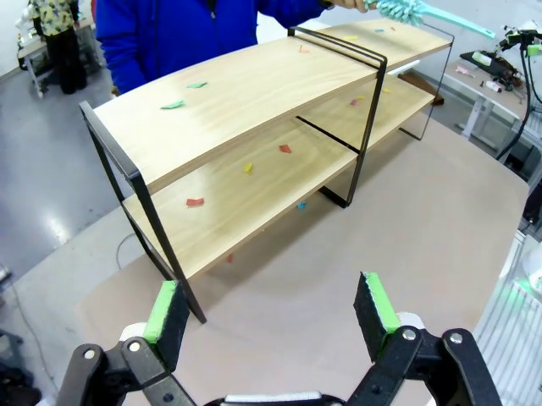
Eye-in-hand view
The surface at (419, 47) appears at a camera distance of 21in.
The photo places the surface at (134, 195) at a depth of 19in.
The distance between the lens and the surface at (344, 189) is 29in.
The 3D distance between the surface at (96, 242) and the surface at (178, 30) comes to 47in.
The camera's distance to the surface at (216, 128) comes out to 13in.
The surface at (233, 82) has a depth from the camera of 15in.
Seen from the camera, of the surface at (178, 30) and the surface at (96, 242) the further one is the surface at (96, 242).
